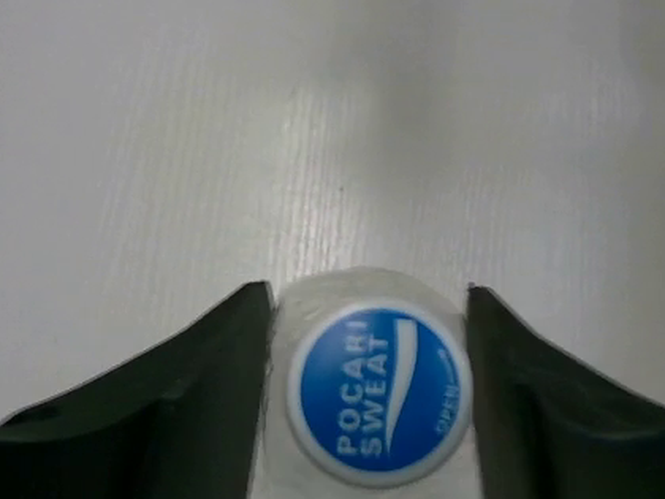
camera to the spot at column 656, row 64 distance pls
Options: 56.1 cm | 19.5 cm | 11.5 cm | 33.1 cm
33.1 cm
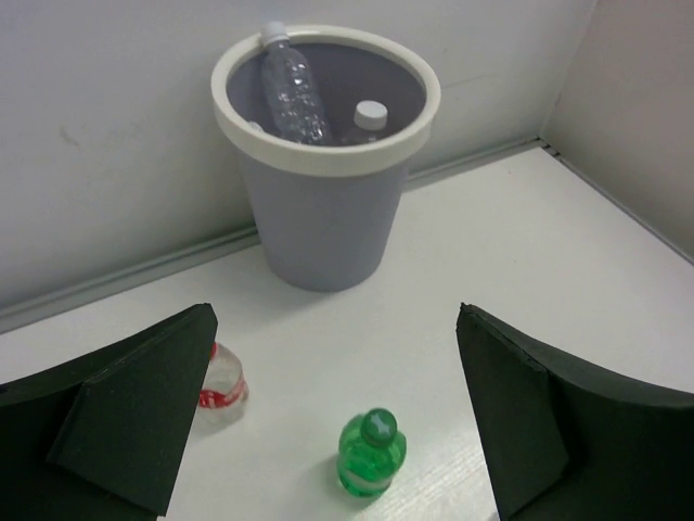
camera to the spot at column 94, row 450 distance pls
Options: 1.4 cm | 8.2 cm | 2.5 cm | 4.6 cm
8.2 cm
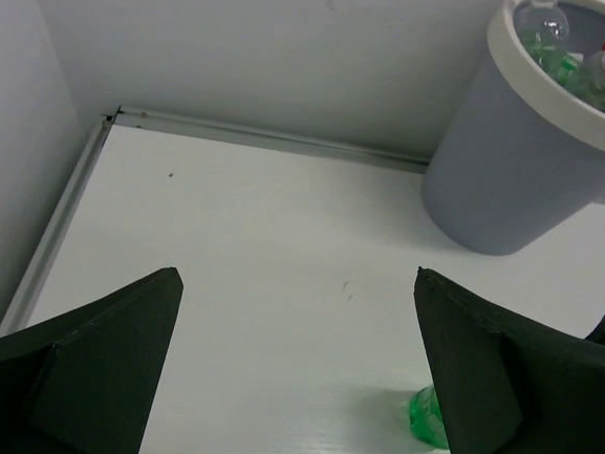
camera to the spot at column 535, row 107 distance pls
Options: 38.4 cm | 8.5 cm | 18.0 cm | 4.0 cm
38.4 cm
